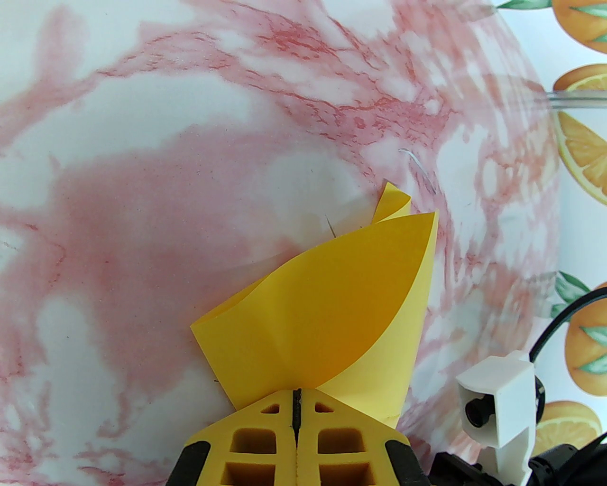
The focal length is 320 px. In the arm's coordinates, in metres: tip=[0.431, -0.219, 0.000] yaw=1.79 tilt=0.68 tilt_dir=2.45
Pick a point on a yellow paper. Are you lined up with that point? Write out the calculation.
Yellow paper: pixel (334, 321)
Spot straight below the gripper: (277, 392)
Error right in the image ~ 0.009 m
Error up in the image ~ 0.026 m
Image right, in the arm's axes = (cos(yaw), sin(yaw)) = (cos(1.79), sin(1.79)) = (-0.217, 0.976)
Image up, in the arm's axes = (-sin(yaw), cos(yaw)) = (-0.976, -0.217)
Move = error right * image right + error up * image up = 0.009 * (-0.217, 0.976) + 0.026 * (-0.976, -0.217) = (-0.027, 0.003) m
Goal = tip + move = (0.431, -0.219) + (-0.027, 0.003) = (0.404, -0.216) m
Distance to move = sqrt((-0.027)**2 + 0.003**2) = 0.027 m
Lined up (within 0.02 m)? 0.027 >= 0.02, so no
